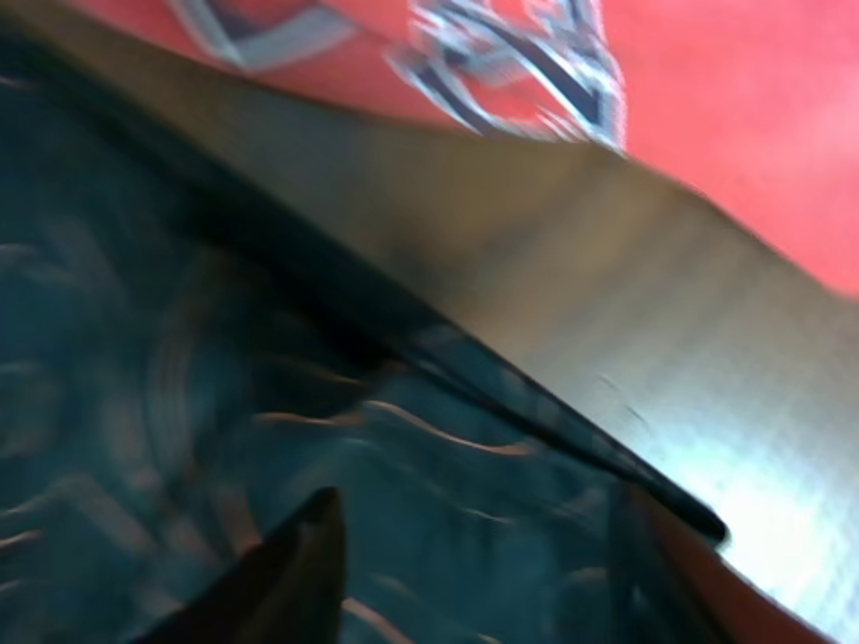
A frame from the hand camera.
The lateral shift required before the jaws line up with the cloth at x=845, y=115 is 89 millimetres to the right.
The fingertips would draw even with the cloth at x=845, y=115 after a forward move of 74 millimetres.
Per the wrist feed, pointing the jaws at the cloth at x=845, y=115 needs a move up.
